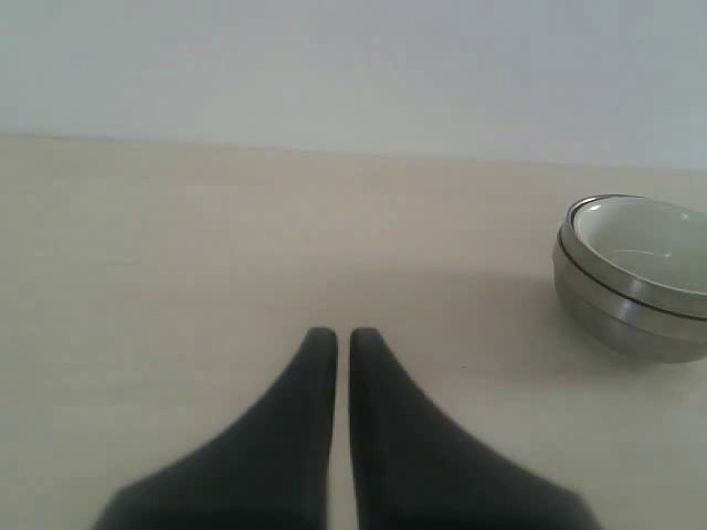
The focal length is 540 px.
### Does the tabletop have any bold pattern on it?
No, the tabletop looks plain and pale beige, with no bold pattern.

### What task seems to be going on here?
It isn't clear, but the gripper may be about to handle the bowl-shaped items on the right.

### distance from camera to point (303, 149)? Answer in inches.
The z-distance from the camera to point (303, 149) is 26.7 inches.

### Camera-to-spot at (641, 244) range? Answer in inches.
The camera is separated from the spot at (641, 244) by 17.9 inches.

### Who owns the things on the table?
The photo can't show that.

